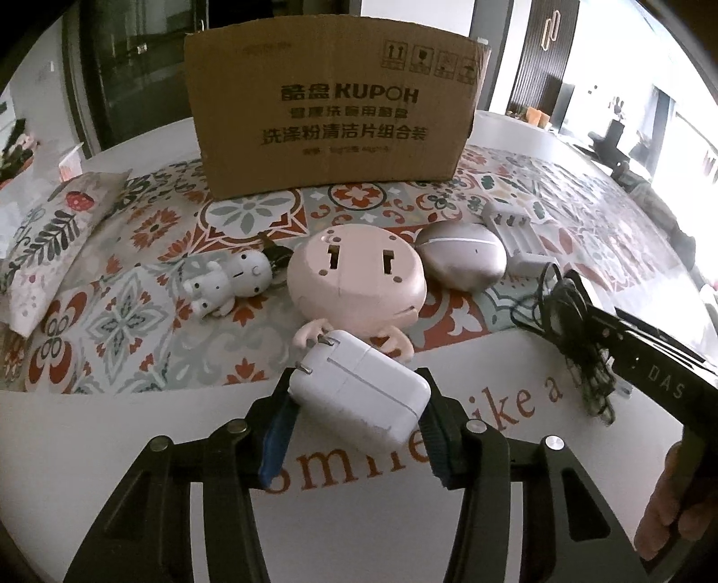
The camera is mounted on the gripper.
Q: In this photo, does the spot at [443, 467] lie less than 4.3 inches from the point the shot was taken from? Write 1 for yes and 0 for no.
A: 1
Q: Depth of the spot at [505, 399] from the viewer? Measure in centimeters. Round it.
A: 13
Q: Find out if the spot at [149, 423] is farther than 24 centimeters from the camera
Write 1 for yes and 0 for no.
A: 0
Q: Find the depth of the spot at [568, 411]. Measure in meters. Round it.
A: 0.12
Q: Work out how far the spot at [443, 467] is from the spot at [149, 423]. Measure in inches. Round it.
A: 5
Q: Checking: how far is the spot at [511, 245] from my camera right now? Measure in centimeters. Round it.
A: 19
